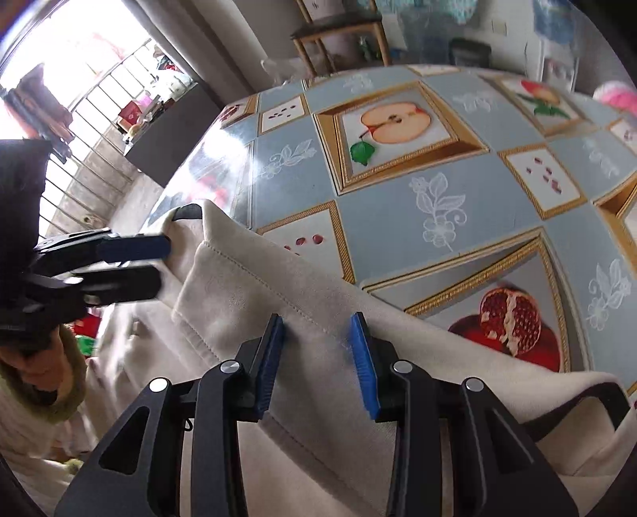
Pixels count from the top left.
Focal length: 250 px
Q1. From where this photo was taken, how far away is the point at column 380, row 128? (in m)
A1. 0.194

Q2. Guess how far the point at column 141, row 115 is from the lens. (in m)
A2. 0.913

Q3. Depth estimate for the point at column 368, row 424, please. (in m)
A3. 0.093

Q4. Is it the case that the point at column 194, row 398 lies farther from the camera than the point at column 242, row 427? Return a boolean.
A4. false

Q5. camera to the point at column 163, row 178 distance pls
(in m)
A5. 1.155

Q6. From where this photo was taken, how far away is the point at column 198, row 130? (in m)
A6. 1.103

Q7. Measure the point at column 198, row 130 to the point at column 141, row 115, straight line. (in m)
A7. 0.384

